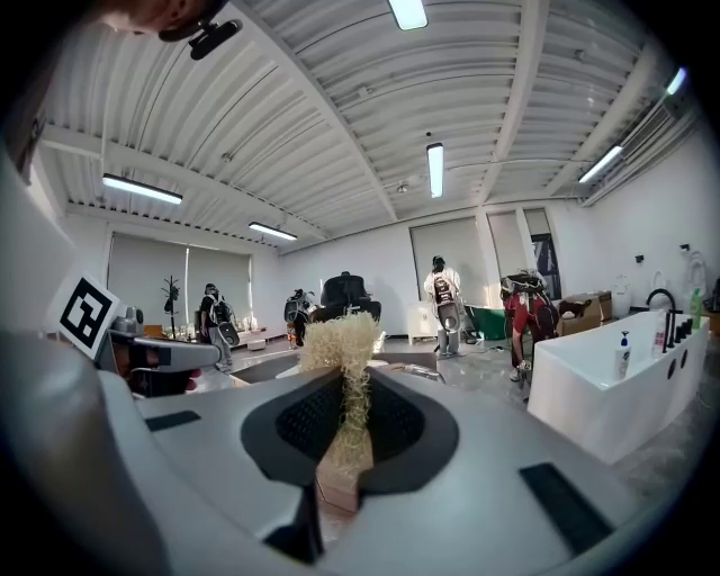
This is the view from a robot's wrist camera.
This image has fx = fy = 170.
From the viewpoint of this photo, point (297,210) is 10.6ft away.
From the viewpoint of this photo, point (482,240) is 10.3ft away.
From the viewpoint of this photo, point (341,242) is 14.5ft away.
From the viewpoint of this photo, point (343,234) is 14.2ft away.
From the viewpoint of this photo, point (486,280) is 10.2ft away.
